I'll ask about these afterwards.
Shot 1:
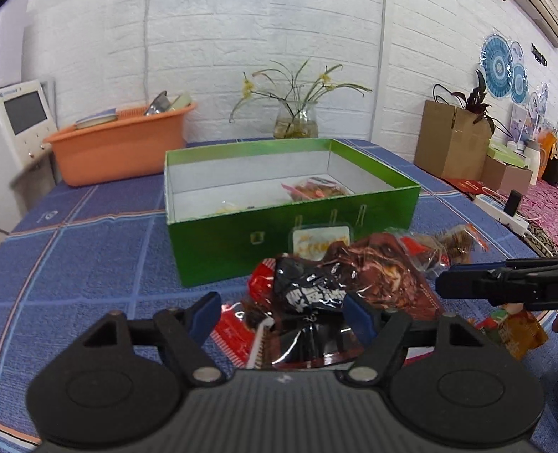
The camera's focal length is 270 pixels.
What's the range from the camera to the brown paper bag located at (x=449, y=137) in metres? 0.686
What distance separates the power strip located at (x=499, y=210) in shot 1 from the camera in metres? 0.545
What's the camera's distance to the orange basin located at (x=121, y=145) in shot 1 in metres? 0.394
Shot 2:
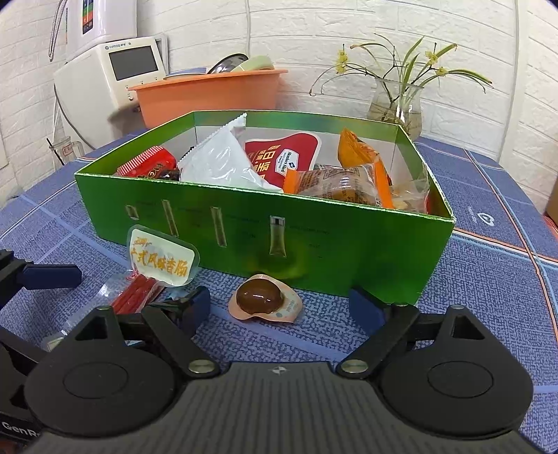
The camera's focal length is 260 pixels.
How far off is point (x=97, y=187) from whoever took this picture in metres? 0.165
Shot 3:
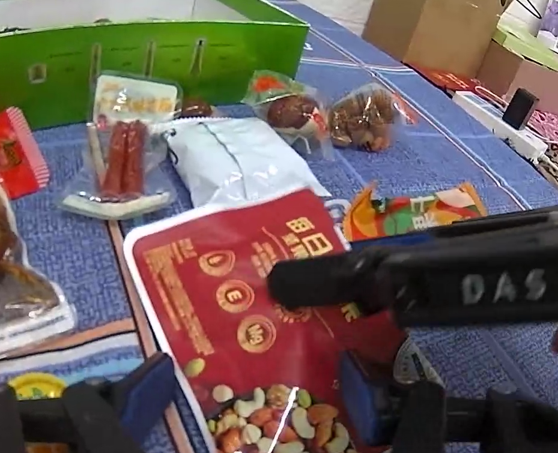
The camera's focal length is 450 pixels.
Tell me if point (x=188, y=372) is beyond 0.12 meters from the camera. Yes.
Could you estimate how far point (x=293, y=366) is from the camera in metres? 0.156
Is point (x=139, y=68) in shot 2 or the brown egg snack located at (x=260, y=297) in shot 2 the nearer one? brown egg snack located at (x=260, y=297) in shot 2
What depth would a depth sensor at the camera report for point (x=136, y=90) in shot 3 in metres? 0.272
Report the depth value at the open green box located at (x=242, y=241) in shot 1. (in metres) 0.225
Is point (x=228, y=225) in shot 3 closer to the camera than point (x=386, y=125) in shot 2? Yes.
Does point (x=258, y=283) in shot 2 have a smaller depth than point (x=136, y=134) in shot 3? Yes.
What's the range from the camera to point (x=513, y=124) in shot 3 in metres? 0.680
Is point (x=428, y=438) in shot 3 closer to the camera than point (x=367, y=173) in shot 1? Yes.
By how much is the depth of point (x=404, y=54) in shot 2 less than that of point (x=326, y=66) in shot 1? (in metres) 0.214
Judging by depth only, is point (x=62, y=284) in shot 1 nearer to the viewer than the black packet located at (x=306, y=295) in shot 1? No.
